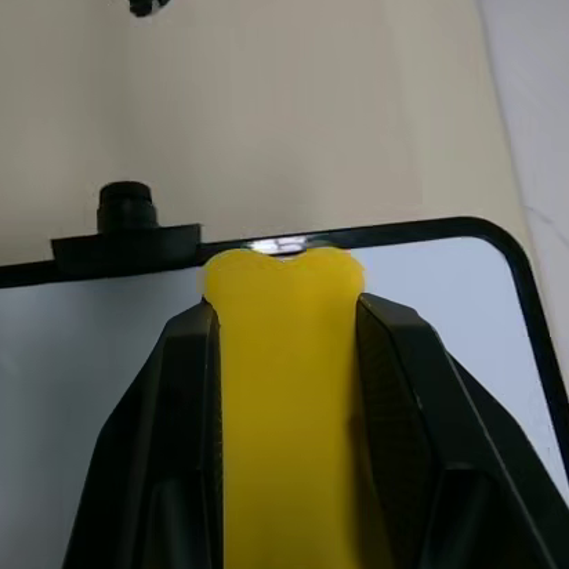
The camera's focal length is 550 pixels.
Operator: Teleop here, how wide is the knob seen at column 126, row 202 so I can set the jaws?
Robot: 11 millimeters.
